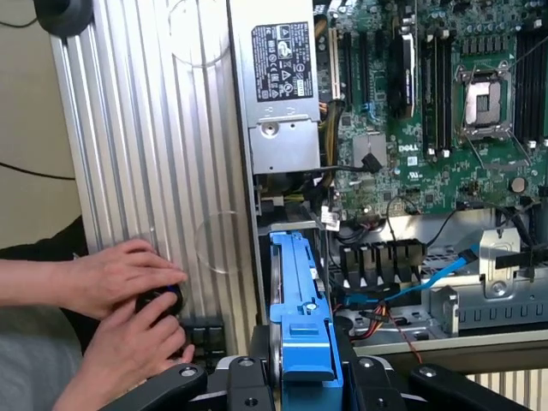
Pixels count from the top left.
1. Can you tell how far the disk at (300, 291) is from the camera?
about 141 mm
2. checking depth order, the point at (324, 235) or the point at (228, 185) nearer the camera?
the point at (324, 235)
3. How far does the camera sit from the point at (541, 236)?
about 483 mm
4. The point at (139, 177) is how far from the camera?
about 487 mm
